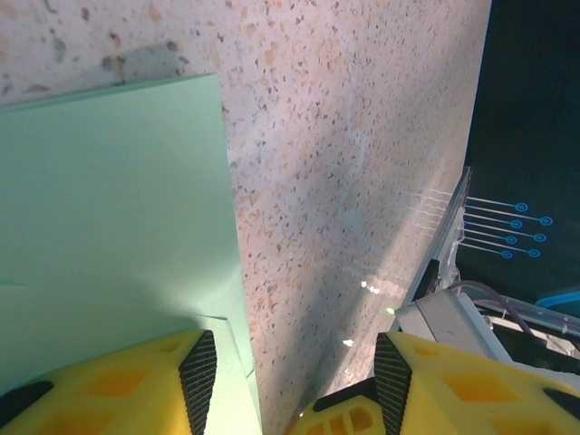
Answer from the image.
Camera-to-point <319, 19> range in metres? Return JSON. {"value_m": 0.117}
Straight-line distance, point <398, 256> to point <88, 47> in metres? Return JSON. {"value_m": 0.275}
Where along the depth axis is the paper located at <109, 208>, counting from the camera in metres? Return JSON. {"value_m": 0.067}
